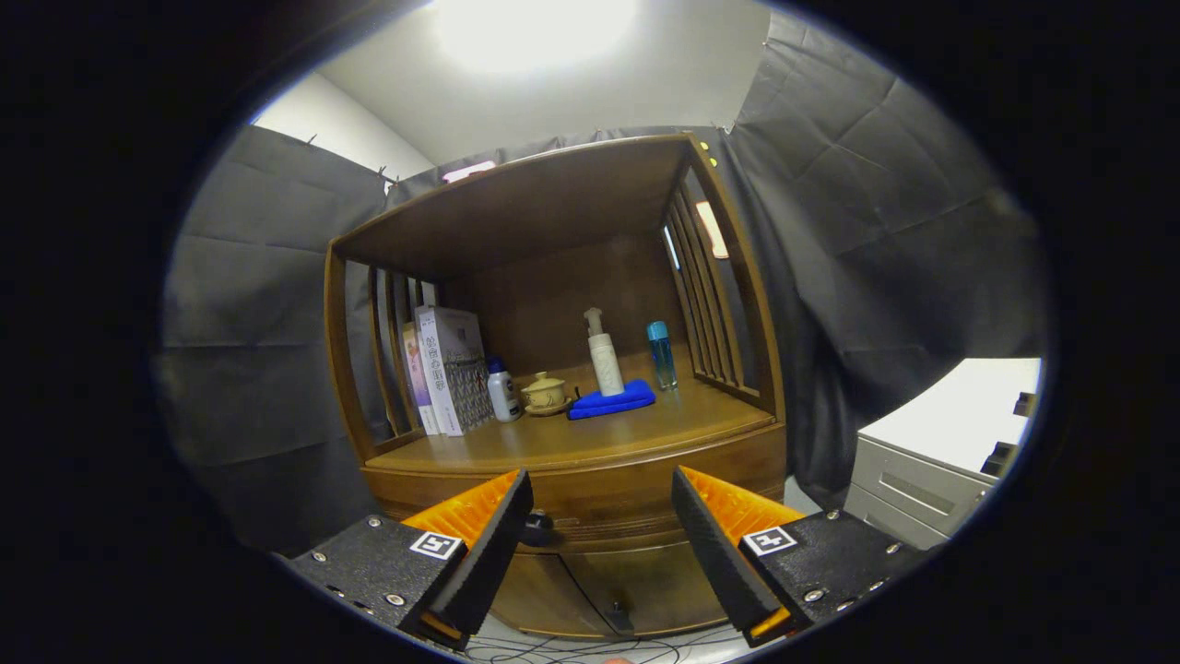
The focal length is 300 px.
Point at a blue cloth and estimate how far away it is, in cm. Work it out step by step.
Pixel: (637, 397)
Opposite edges: (568, 413), (651, 389)
Size in the image = sqrt((651 - 568)**2 + (413 - 389)**2) = 86 px
True size ~ 14.1 cm
Depth = focal length * true size / size in the image = 300 * 14.1 / 86 = 49.2 cm
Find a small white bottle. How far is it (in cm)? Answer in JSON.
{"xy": [604, 358], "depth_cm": 55.8}
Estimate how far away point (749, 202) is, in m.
1.087
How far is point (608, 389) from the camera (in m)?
0.549
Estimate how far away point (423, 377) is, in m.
0.481
